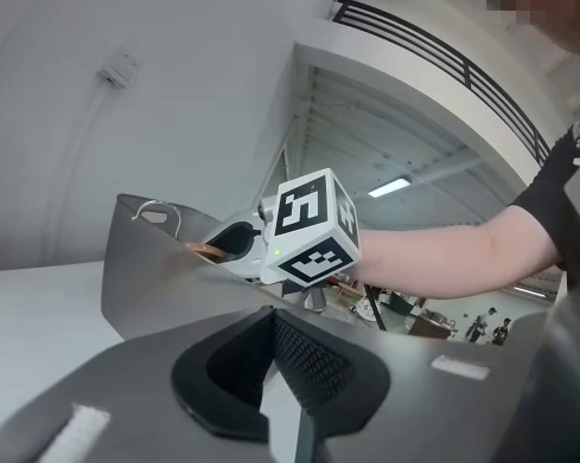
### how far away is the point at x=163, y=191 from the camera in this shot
0.60m

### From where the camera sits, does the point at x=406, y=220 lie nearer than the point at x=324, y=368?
nope

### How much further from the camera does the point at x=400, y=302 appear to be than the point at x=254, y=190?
2.67m

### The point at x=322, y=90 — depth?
1.84m

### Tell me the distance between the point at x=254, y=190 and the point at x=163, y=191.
1.44m

